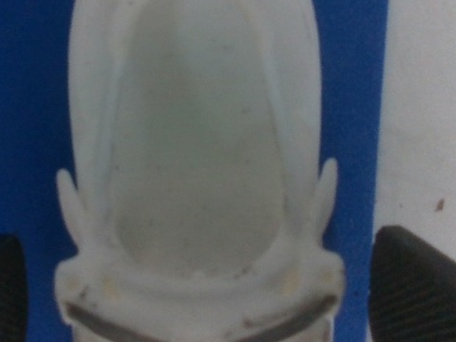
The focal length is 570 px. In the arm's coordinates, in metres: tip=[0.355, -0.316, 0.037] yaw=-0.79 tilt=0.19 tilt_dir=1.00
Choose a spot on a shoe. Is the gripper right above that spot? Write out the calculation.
Shoe: at (197, 133)
Where the gripper would land: (202, 245)
Offset right in the image ≈ 0.000 m
Offset up in the image ≈ 0.027 m
Image right, in the arm's axes = (cos(yaw), sin(yaw)) = (cos(-0.79), sin(-0.79)) = (0.704, -0.710)
Image up, in the arm's axes = (-sin(yaw), cos(yaw)) = (0.710, 0.704)
Move = offset right × image right + offset up × image up = 0.000 × (0.704, -0.710) + 0.027 × (0.710, 0.704) = (0.019, 0.019) m
New position = tip + move = (0.355, -0.316) + (0.019, 0.019) = (0.374, -0.297) m
Distance to move = √(0.019² + 0.019²) = 0.027 m
Lined up (within 0.02 m)? 0.027 ≥ 0.02, so no
